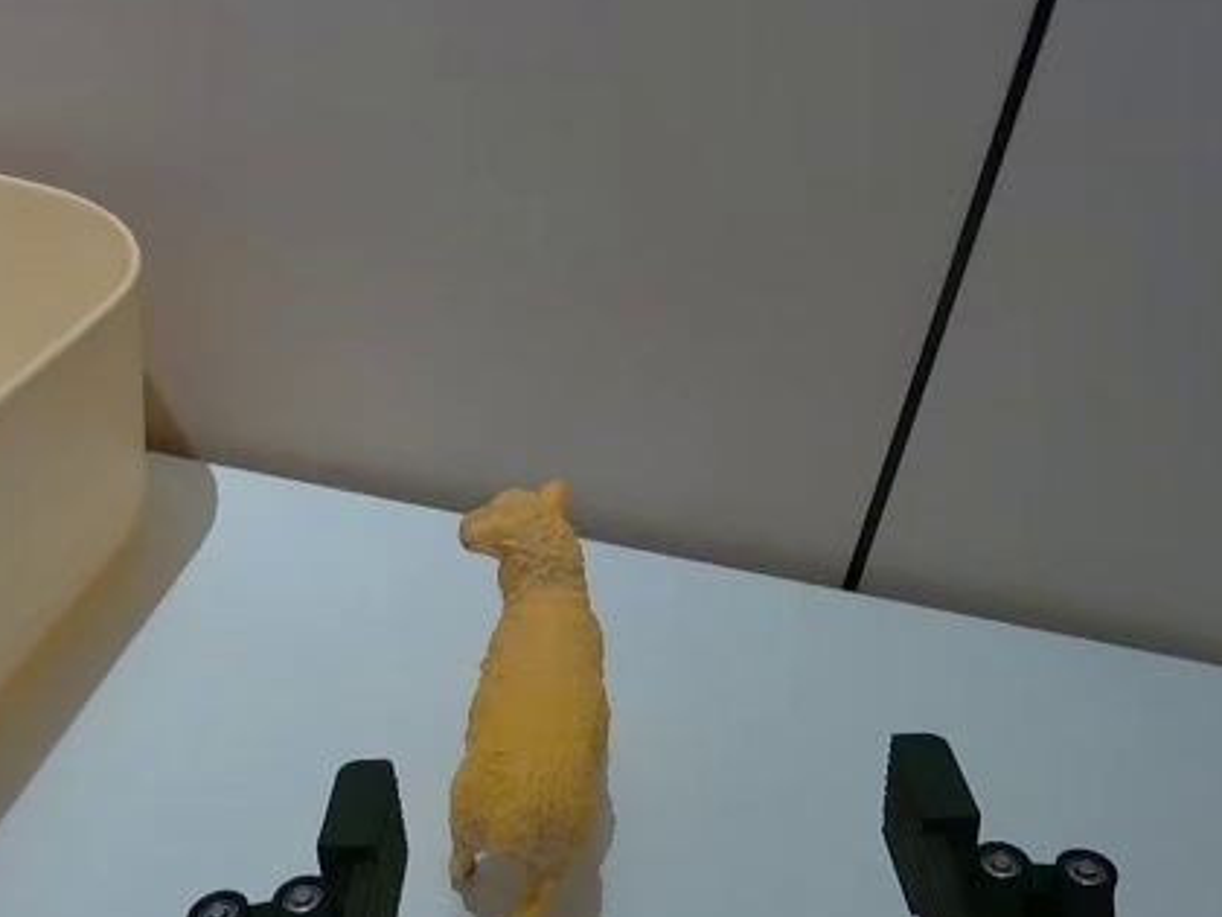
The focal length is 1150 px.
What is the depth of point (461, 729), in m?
0.283
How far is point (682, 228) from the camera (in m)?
0.309
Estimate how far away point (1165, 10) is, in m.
0.267
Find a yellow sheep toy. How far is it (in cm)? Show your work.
Pixel: (533, 714)
Opposite edges: (468, 728), (605, 733)
Apparent size = sqrt((605 - 468)^2 + (733 - 728)^2) = 137 px
True size ≈ 2.7 cm
Depth = focal length * true size / apparent size = 1150 * 2.7 / 137 = 22.7 cm
